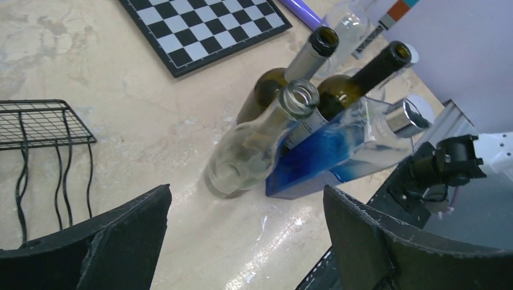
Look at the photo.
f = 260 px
> Could you work out how far sideways the hand has to go to line up with the wine bottle seen at x=342, y=89?
Probably 115 millimeters right.
> sideways offset the shiny cap seen at x=408, y=115 vs gripper
Around 132 millimeters right.
> How far past the fingertips, in the pointing direction, is the wine bottle seen at x=342, y=89?
198 millimeters along the approach axis.
